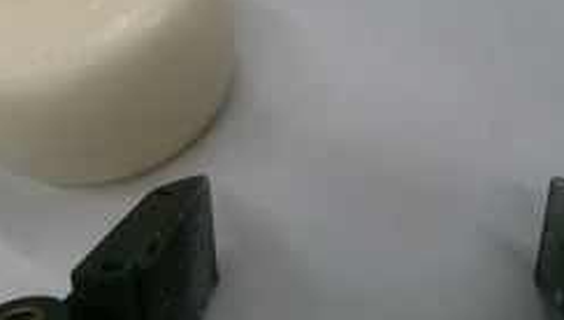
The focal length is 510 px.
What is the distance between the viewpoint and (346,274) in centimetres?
10.5

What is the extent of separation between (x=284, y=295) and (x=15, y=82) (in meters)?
0.06

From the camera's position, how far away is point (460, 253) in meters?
0.10

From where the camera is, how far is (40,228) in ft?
0.38

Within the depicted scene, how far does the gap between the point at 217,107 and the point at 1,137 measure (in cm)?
4.3

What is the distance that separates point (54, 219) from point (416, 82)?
0.303 feet

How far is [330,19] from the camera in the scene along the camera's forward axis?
0.14 meters

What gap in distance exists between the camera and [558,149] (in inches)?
4.59

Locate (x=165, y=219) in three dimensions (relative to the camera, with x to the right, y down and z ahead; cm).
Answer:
(-1.7, 0.9, 7.7)

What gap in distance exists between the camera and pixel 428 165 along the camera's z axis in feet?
0.38

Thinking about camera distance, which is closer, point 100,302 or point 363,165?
point 100,302

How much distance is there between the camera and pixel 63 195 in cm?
12.0

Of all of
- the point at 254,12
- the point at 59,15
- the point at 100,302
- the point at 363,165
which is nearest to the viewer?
the point at 100,302

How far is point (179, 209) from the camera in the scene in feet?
0.26

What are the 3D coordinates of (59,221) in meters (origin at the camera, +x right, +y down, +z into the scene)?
(-0.049, 0.014, 0.117)

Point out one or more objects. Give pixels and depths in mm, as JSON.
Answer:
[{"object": "soap", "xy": [59, 40], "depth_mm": 92}]

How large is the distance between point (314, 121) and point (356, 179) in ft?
0.06

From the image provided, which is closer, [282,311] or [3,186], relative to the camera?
[282,311]
